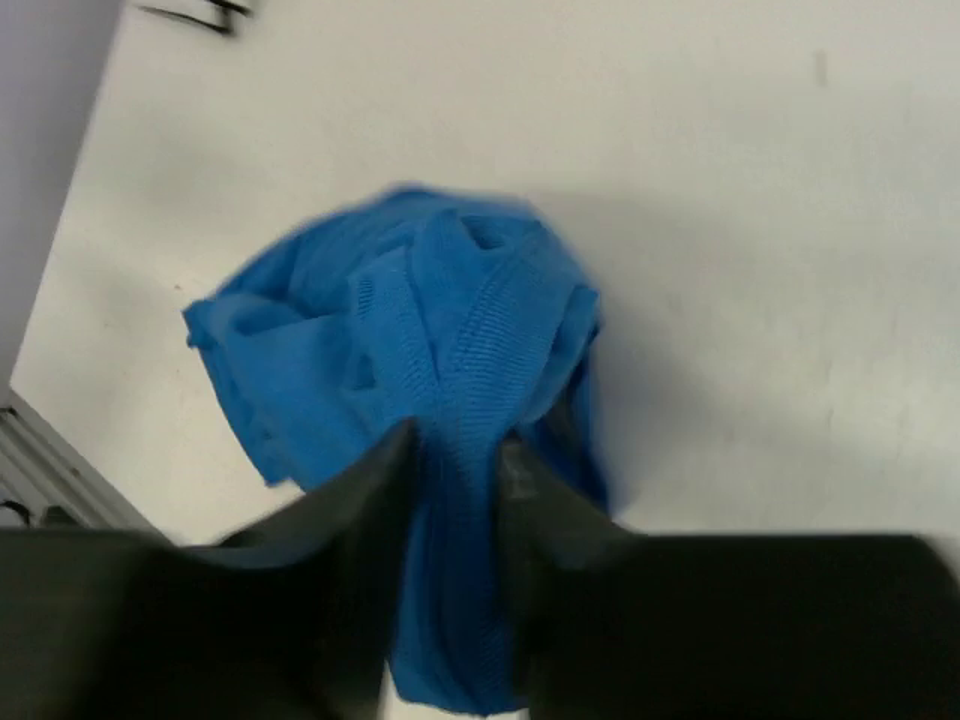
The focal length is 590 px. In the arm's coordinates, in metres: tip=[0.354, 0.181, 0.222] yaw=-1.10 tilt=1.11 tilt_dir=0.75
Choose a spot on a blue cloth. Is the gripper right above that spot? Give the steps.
Blue cloth: at (441, 308)
Going straight down, the gripper lands at: (455, 434)
Gap right in the image ≈ -0.008 m
Gap up in the image ≈ 0.035 m
Image right, in the arm's axes = (cos(yaw), sin(yaw)) = (cos(-1.10), sin(-1.10)) = (0.454, -0.891)
Image up, in the arm's axes = (-sin(yaw), cos(yaw)) = (0.891, 0.454)
Move = gap right × image right + gap up × image up = -0.008 × (0.454, -0.891) + 0.035 × (0.891, 0.454) = (0.028, 0.023) m
Target = tip + move = (0.354, 0.181) + (0.028, 0.023) = (0.382, 0.204) m
Length of the move = √(0.028² + 0.023²) = 0.036 m
Lined up (within 0.02 m)? 0.036 ≥ 0.02, so no
